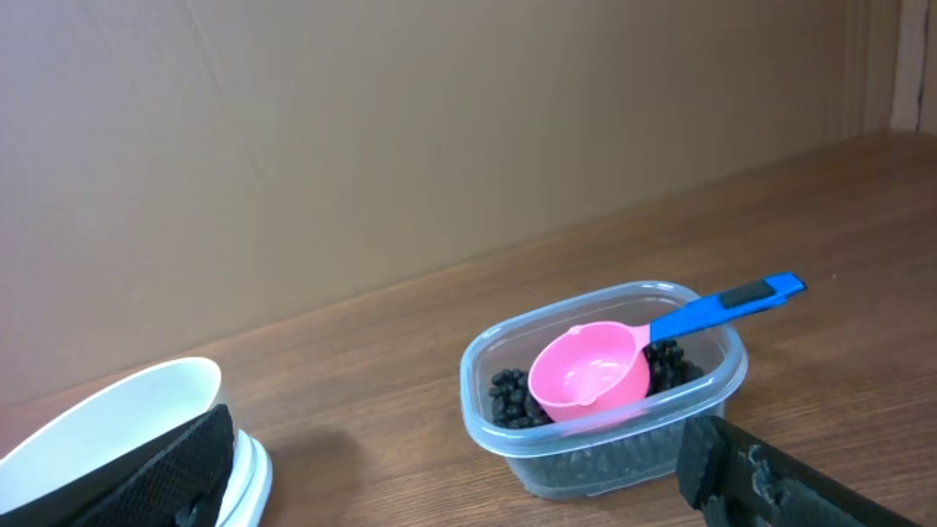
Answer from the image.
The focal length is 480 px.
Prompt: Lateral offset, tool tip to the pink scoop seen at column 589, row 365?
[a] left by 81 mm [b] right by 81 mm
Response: b

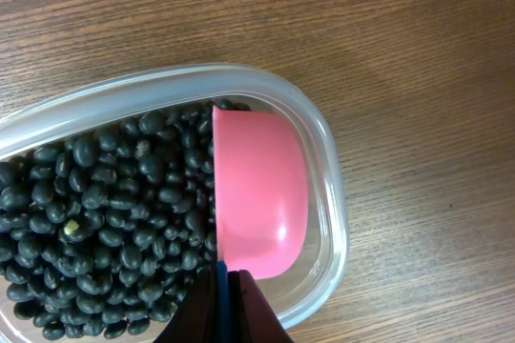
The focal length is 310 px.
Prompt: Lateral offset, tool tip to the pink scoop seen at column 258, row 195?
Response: right by 12 mm

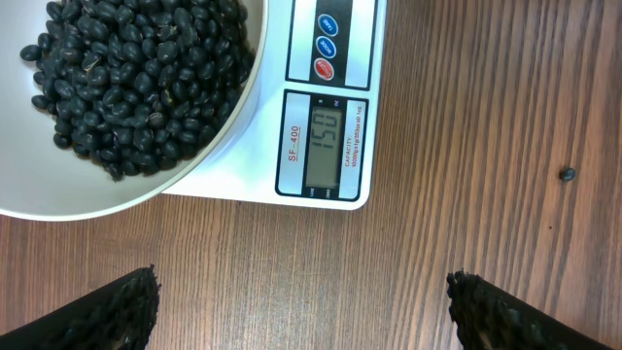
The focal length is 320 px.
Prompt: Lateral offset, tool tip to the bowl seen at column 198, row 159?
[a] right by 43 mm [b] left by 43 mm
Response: b

